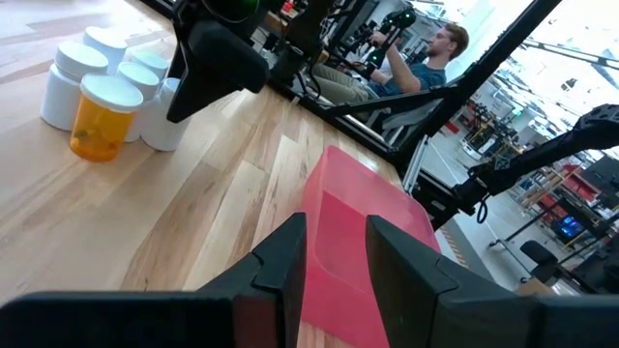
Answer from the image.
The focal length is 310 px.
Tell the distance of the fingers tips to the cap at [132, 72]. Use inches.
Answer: Around 11.1 in, I'd say.
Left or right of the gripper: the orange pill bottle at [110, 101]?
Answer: Confirmed: left.
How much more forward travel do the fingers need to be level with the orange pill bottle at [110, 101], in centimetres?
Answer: Looks like 15.7 cm.
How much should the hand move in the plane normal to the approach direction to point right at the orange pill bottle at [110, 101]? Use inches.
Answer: Move 6.8 in left and 1.1 in up.
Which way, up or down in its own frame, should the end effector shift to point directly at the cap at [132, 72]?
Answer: Go up.
